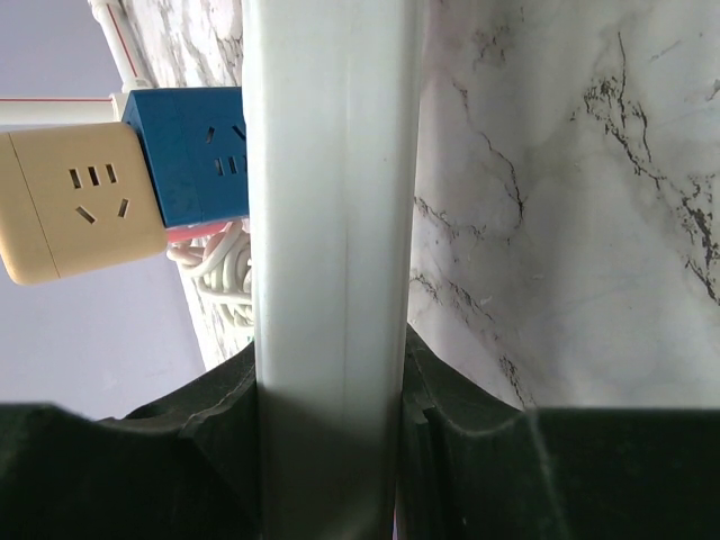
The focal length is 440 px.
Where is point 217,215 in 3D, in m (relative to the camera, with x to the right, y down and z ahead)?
(-0.065, -0.027, 0.197)

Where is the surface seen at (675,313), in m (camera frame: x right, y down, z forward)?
(0.081, 0.010, 0.113)

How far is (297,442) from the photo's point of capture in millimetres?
90

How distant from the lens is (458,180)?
16.3cm

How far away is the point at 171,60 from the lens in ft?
1.378

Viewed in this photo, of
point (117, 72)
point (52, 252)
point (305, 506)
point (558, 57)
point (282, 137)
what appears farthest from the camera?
point (117, 72)

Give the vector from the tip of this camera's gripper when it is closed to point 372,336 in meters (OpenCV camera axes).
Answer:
(0.008, -0.007, -0.063)

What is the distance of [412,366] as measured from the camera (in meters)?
0.100

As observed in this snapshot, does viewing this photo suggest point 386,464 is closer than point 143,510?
No

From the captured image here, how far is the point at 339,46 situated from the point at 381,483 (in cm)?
8.7

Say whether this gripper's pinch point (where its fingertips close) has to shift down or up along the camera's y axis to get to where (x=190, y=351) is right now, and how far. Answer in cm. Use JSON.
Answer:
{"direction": "down", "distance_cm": 8.9}

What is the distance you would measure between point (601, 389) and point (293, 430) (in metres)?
0.099

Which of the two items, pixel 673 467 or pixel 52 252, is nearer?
pixel 673 467

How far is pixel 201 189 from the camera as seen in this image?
0.191 metres

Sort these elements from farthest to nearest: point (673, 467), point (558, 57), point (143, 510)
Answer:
point (558, 57) → point (143, 510) → point (673, 467)

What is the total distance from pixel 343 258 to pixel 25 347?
603 mm

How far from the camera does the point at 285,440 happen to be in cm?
9.0

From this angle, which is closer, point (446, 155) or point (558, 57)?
point (558, 57)

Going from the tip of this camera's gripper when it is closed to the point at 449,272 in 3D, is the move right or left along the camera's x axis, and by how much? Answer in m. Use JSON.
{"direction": "right", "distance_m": 0.041}

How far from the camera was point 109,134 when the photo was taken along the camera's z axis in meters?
0.170

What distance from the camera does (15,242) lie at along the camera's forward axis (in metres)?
0.157

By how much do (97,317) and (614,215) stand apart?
61.2 centimetres

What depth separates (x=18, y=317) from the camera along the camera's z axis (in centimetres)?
52.2

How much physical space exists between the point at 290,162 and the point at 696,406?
12.0cm

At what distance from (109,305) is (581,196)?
1.977 ft

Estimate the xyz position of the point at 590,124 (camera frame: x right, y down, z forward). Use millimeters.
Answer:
(62, -42, 120)

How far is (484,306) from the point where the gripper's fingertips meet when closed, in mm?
56
